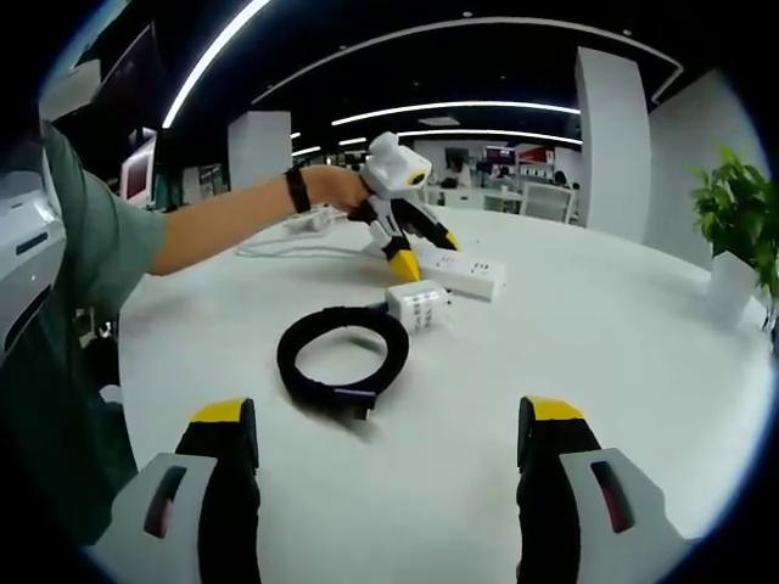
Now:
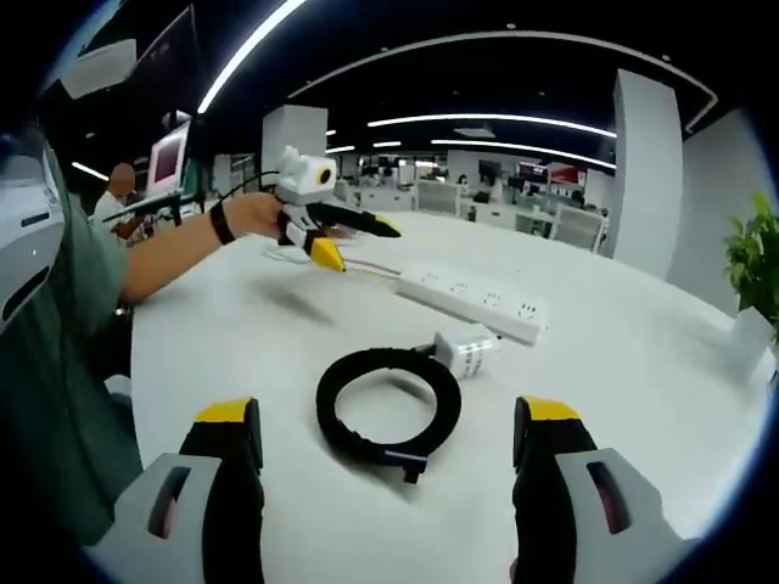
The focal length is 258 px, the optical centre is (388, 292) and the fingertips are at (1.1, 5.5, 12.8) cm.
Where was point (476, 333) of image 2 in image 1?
[424, 286]
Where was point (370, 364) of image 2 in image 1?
[326, 324]
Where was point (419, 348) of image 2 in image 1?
[371, 306]
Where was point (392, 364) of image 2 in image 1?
[347, 322]
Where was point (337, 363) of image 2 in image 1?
[295, 325]
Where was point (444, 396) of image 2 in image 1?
[393, 341]
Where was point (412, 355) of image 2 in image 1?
[364, 312]
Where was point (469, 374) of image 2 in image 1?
[421, 325]
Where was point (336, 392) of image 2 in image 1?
[296, 352]
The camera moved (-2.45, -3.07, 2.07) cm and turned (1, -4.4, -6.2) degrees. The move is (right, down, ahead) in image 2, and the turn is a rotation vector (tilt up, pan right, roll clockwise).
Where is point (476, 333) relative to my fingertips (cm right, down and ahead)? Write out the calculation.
Same point in image 1: (424, 286)
Lens distortion: small
With the camera's turn undone = (424, 286) rotated by (-1, 4.4, 6.2) degrees = (445, 296)
Shift in y = 296 - 333 = -37 px
Pixels from centre = 296 - 292 = 4 px
Depth = (focal length · move down - pixels from centre · move ahead) / shift = (258 · (-3.07) - 4 · 2.07) / (-37) = (-792.06 - 8.28) / (-37) = -800.34 / (-37) = 21.6 cm
Right of the camera ≈ 7.7 cm
Down from the camera ≈ 3.6 cm
From the fingertips = (right, down, depth) - fingertips = (7.7, 3.6, 21.6) - (1.1, 5.5, 12.8) = (6.6, -1.9, 8.8) cm
Would the fingertips close on that exact spot? no
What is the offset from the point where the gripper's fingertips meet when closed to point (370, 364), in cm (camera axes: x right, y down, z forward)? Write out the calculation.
Same point in image 1: (326, 324)
Lens distortion: small
With the camera's turn undone = (326, 324) rotated by (-1, 4.4, 6.2) degrees = (343, 322)
Shift in y = 322 - 364 = -42 px
Pixels from centre = 322 - 292 = 30 px
Depth = (focal length · move down - pixels from centre · move ahead) / shift = (258 · (-3.07) - 30 · 2.07) / (-42) = (-792.06 - 62.1) / (-42) = -854.16 / (-42) = 20.3 cm
Right of the camera ≈ -1.5 cm
Down from the camera ≈ 5.9 cm
From the fingertips = (right, down, depth) - fingertips = (-1.5, 5.9, 20.3) - (1.1, 5.5, 12.8) = (-2.6, 0.4, 7.5) cm
Would the fingertips close on that exact spot? no
